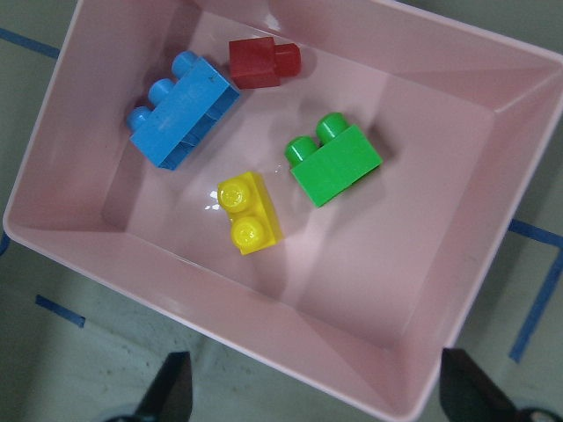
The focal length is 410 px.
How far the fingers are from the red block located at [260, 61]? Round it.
around 25 centimetres

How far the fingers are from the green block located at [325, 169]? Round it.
around 19 centimetres

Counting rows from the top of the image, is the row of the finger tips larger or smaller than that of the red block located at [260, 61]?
larger

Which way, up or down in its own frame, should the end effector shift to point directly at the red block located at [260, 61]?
up

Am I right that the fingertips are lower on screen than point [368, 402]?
no

